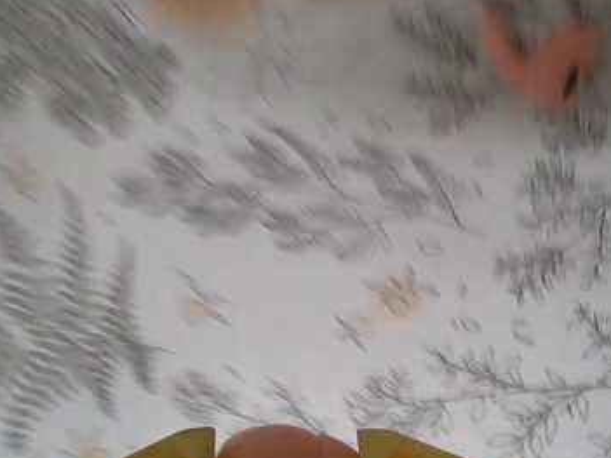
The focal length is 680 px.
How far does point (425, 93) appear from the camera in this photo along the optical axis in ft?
0.599

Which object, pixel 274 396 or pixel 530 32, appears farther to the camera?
pixel 274 396

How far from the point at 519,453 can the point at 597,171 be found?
7.9cm

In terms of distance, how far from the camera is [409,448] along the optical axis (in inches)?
3.34

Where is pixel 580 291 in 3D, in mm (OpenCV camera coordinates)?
(71, 16, 179)

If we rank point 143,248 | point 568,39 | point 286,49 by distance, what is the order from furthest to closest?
1. point 143,248
2. point 286,49
3. point 568,39

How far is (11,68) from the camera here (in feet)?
0.722

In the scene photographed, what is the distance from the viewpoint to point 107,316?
0.223 m

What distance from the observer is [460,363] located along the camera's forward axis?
19.1cm

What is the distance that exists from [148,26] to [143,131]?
3.2 cm

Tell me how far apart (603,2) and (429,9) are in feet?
0.139

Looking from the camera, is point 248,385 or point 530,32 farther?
point 248,385

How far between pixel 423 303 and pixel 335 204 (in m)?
0.037

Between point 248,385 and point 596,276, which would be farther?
point 248,385

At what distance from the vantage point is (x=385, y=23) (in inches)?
7.20

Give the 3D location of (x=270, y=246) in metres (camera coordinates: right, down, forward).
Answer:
(-0.010, 0.005, 0.202)

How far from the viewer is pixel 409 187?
0.616 feet

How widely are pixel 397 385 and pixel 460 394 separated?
1.7cm

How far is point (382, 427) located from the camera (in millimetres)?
201

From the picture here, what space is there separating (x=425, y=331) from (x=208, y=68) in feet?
0.324

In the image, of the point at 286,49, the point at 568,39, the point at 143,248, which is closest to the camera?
the point at 568,39

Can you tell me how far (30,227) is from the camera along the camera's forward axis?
0.227 m

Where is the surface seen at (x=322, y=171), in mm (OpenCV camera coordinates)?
(5, -16, 194)
